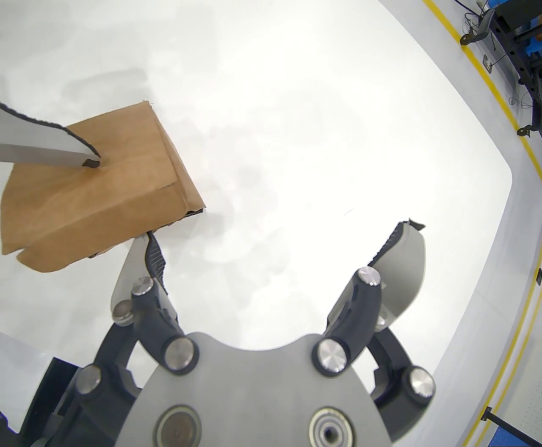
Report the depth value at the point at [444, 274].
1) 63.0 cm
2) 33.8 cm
2) 33.8 cm
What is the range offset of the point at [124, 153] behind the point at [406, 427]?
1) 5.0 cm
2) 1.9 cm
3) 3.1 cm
1) 5.0 cm
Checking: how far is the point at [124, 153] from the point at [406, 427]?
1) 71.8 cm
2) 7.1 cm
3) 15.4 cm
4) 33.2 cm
3) 15.4 cm
